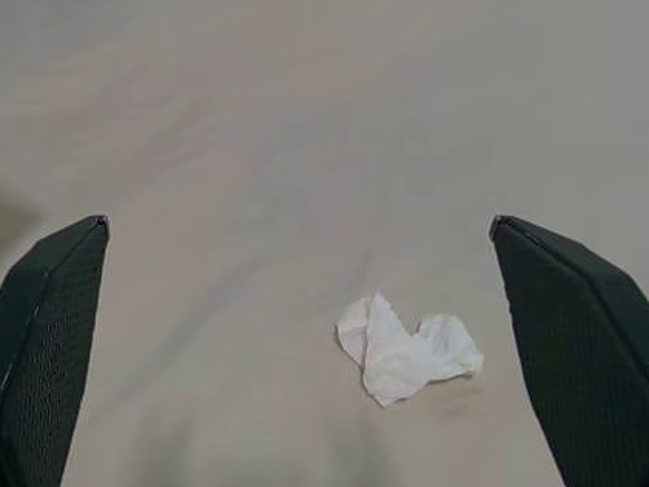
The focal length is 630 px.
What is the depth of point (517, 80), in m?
0.481
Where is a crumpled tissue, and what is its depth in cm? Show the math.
Position in the image: (409, 353)
Opposite edges: (352, 360), (461, 320)
Span in pixels = sqrt((461 - 352)^2 + (360 - 320)^2) = 116 px
Physical span: about 5.8 cm
Distance = focal length * physical span / span in pixels = 630 * 5.8 / 116 = 31.5 cm
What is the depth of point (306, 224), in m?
0.392
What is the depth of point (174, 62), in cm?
55.6
